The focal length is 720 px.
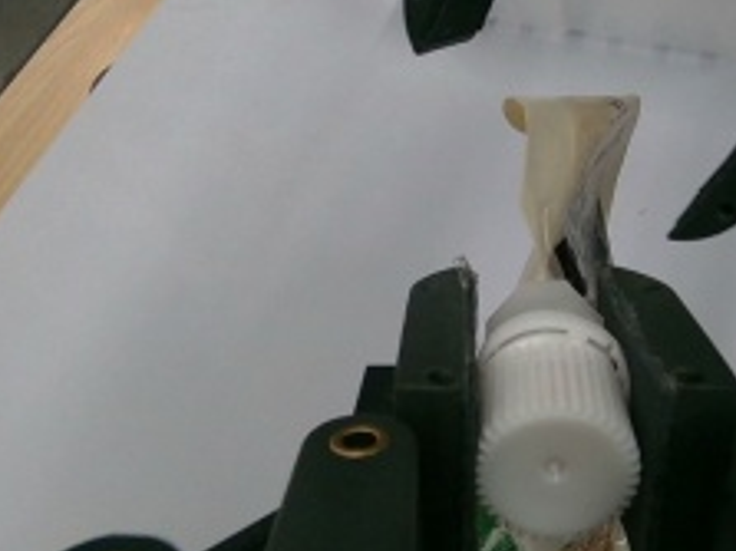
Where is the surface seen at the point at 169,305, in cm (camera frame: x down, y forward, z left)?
(1.4, 36.0, 9.4)

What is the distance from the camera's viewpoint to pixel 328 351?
326 mm

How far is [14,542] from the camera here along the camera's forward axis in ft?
1.05

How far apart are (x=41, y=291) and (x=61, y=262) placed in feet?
0.06

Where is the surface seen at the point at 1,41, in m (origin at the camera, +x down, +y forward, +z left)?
(-0.473, 1.554, 0.730)

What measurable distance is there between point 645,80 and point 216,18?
26.3 centimetres

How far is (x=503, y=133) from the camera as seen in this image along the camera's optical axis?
0.36 m

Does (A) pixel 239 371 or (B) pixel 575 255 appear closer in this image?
(B) pixel 575 255

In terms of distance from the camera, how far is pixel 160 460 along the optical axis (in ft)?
1.05

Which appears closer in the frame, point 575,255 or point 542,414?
point 542,414

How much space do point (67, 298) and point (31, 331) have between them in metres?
0.02

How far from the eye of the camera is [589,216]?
0.10 metres

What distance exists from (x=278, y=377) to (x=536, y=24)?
235 mm

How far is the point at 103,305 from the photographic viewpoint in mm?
370

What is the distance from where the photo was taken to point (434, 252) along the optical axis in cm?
33.7

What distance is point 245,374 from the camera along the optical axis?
13.04 inches

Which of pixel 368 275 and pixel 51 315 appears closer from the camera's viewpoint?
pixel 368 275

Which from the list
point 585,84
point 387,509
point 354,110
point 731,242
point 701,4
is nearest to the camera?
point 387,509

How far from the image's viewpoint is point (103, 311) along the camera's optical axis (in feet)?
1.21

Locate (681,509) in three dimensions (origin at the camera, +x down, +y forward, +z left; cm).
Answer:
(2.6, 7.5, -3.5)

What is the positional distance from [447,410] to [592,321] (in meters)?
0.03

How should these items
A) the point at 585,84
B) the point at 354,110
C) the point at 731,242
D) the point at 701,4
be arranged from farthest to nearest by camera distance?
1. the point at 354,110
2. the point at 585,84
3. the point at 701,4
4. the point at 731,242
